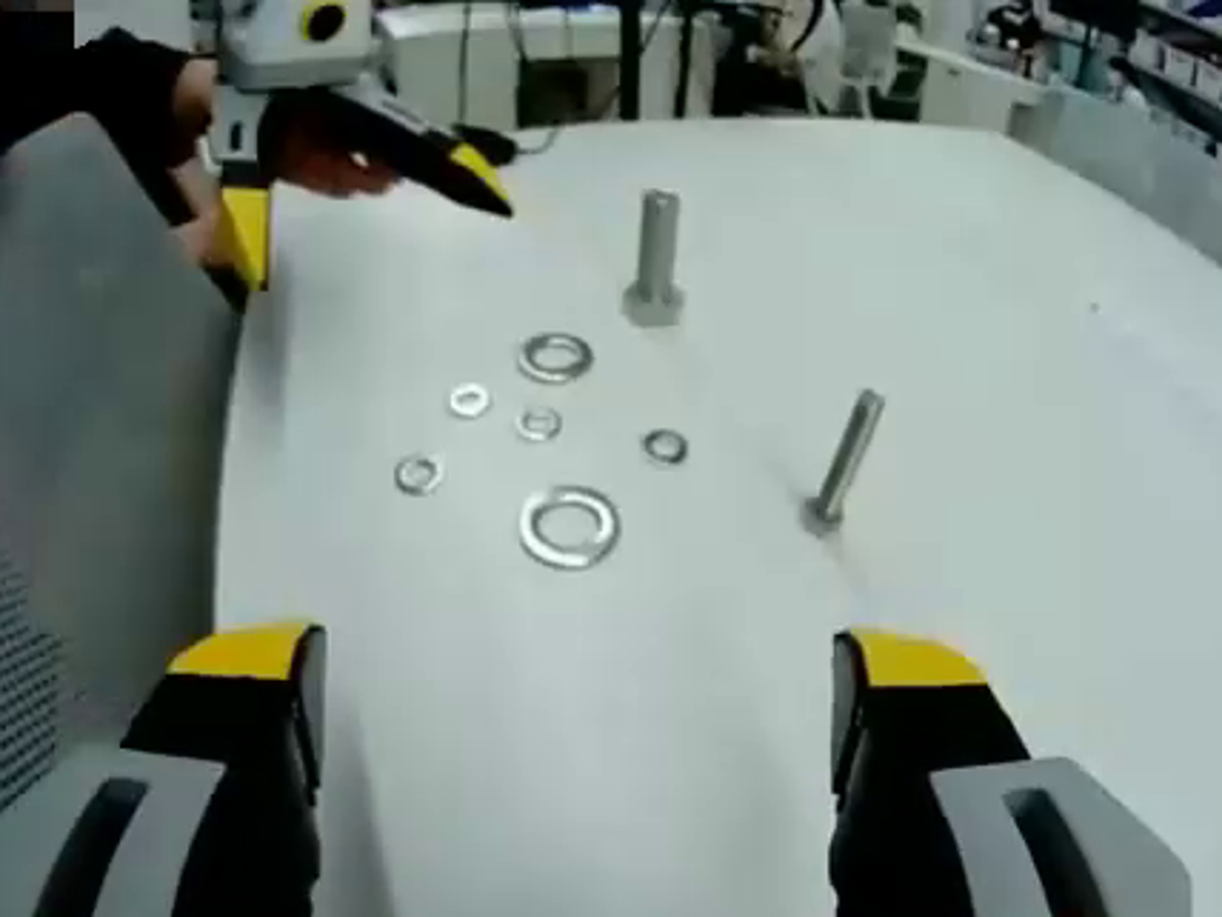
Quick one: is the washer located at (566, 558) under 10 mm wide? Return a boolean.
false
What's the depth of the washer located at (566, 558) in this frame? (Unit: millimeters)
I'd say 201 mm.
